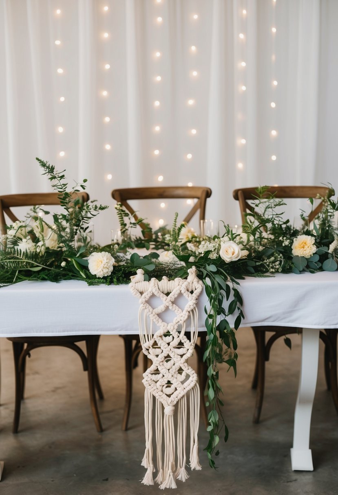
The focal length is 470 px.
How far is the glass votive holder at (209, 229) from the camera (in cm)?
191.0
